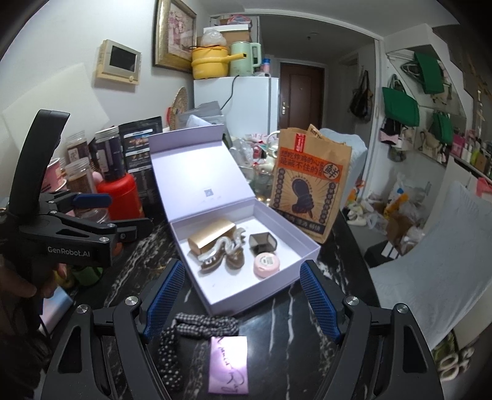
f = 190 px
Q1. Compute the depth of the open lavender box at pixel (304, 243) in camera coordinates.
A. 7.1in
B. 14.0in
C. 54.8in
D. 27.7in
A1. B.

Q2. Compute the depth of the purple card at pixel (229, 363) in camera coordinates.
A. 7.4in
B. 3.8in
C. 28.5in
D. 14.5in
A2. A.

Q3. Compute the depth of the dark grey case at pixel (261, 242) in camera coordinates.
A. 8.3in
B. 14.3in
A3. B.

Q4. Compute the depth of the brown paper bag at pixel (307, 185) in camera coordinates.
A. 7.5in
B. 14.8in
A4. B.

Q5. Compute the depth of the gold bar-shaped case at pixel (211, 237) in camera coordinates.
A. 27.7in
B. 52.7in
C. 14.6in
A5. C.

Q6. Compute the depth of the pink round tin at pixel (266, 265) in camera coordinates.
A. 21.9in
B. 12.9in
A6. B.

